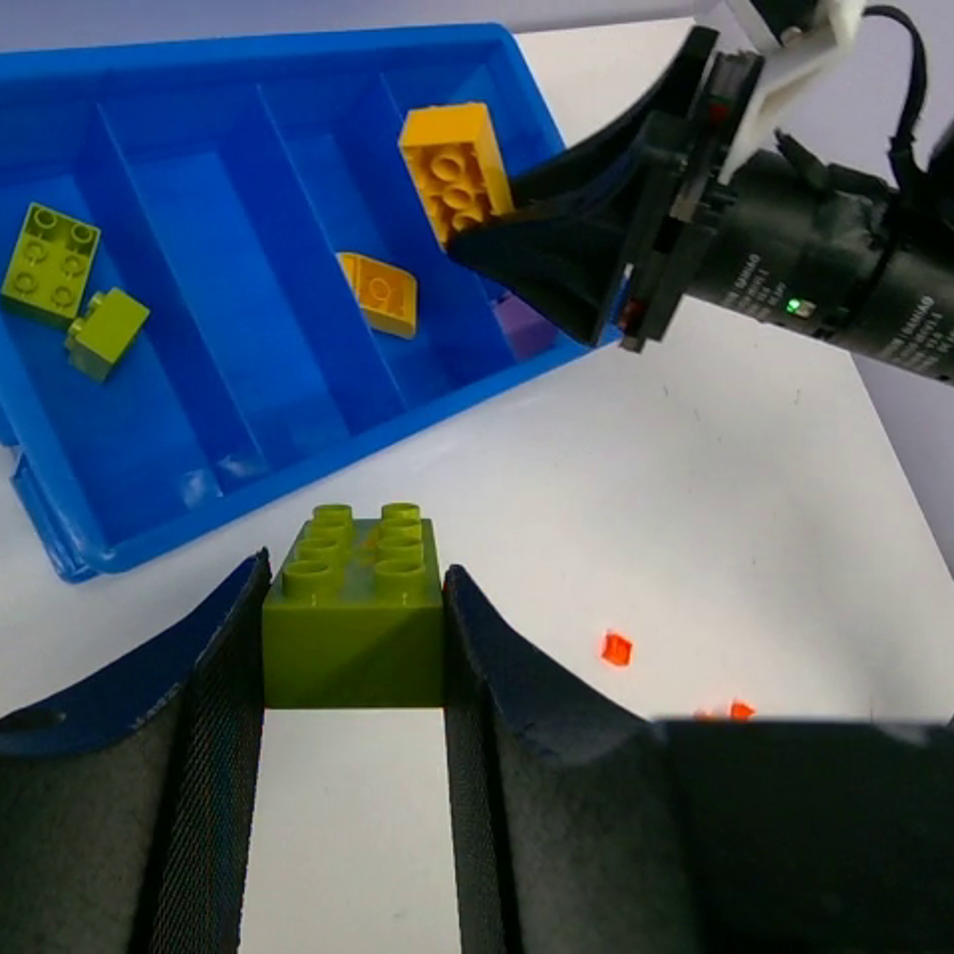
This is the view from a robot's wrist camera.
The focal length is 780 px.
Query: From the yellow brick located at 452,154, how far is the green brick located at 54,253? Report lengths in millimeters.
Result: approximately 183 mm
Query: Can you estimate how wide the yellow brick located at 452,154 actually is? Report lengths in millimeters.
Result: approximately 36 mm
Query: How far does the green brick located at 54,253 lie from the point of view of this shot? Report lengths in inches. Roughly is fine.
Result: approximately 14 in
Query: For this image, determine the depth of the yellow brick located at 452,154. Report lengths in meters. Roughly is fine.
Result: approximately 0.30 m
